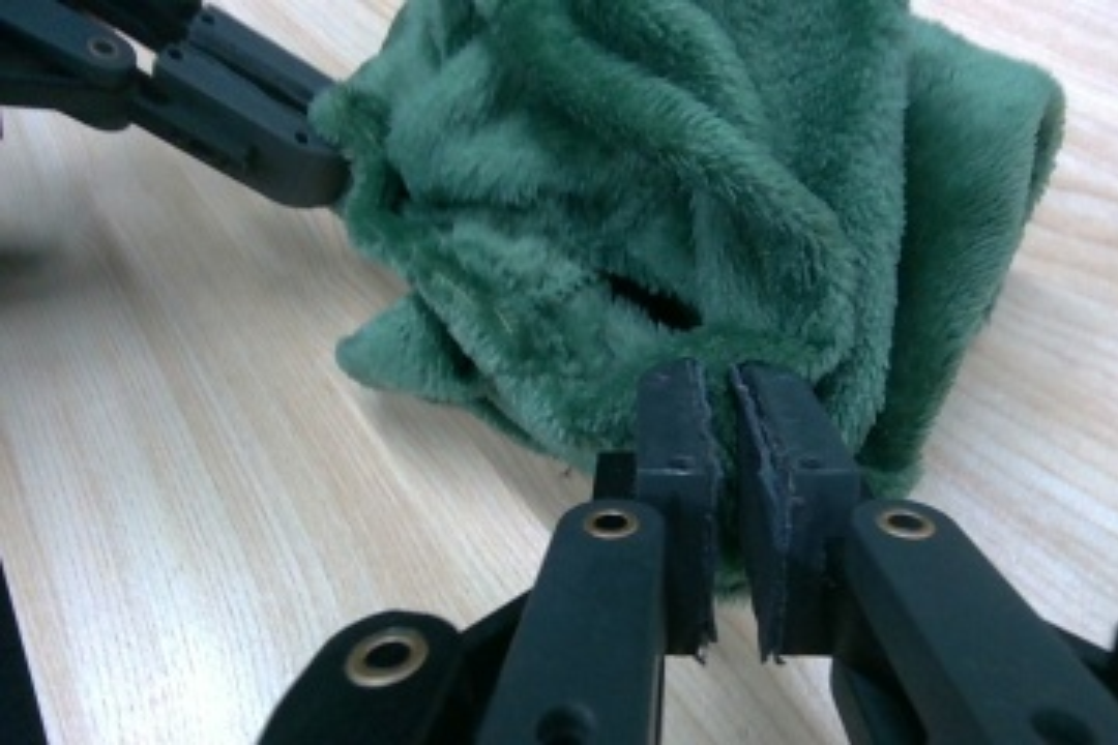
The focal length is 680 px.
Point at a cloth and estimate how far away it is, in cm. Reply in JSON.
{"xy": [700, 172], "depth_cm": 9.6}
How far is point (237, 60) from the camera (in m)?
0.161
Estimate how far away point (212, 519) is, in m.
0.162
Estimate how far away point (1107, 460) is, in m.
0.132
